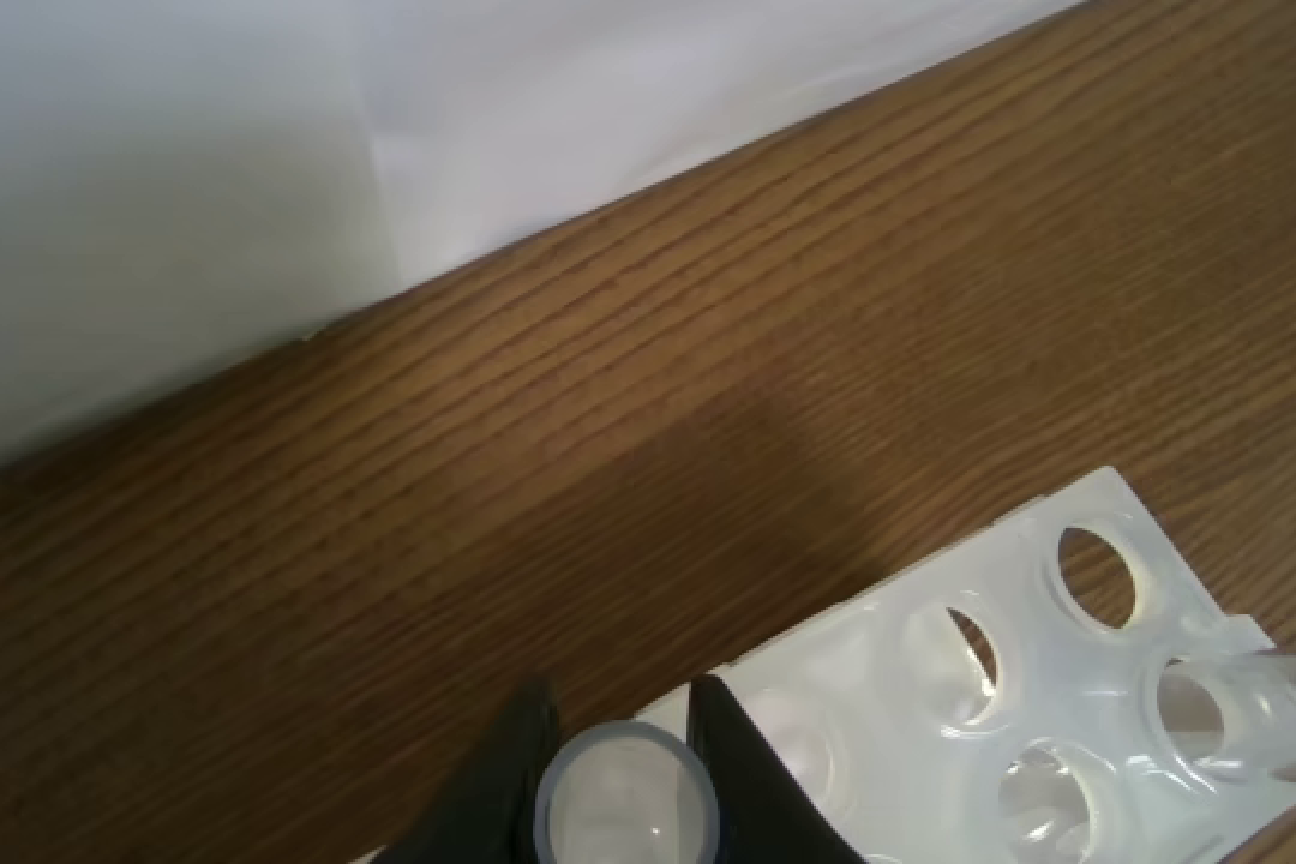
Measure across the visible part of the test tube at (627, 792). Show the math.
Actual span ~ 1.6 cm
Edges: (538, 792), (714, 792)
Span in the image = 714 - 538 = 176 px
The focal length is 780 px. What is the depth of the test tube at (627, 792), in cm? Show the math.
Depth = focal length * actual span / span in the image = 780 * 1.6 / 176 = 7.1 cm
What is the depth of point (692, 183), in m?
0.266
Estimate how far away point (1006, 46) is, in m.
0.311
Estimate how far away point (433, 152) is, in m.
0.200
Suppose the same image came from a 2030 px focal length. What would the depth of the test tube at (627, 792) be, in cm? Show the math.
Depth = focal length * actual span / span in the image = 2030 * 1.6 / 176 = 18.5 cm
